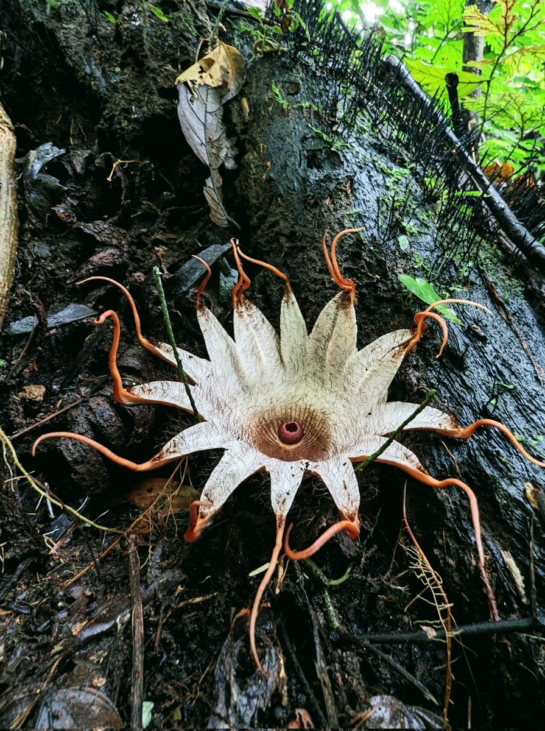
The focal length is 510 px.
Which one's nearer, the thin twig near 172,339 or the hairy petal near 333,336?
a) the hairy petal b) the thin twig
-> b
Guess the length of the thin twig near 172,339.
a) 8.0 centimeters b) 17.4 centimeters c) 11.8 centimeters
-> a
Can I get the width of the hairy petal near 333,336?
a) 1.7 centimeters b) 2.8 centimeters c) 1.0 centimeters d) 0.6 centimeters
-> b
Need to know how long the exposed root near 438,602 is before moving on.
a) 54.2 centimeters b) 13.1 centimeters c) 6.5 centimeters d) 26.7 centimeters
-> b
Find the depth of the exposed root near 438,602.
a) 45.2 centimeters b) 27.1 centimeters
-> b
